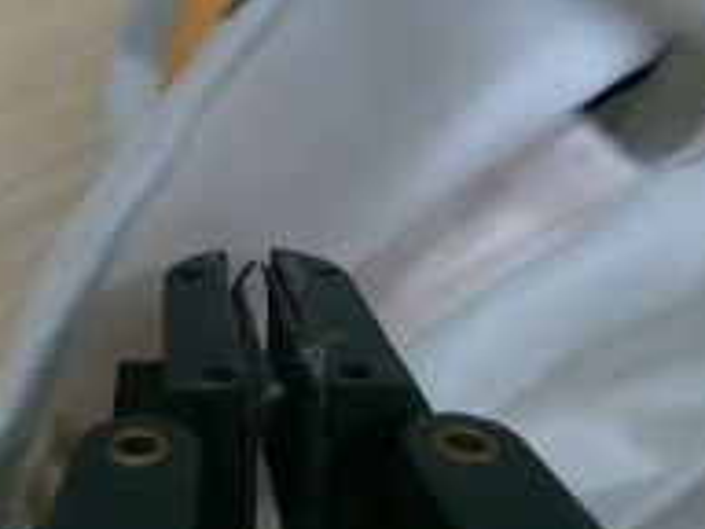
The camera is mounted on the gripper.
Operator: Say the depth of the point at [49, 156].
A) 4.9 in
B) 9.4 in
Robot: B) 9.4 in
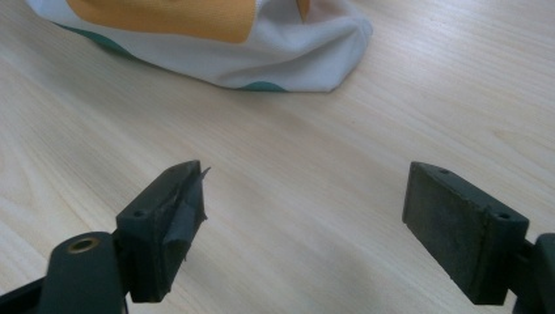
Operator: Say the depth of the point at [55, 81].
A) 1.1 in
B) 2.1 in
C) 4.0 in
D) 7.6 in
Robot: D) 7.6 in
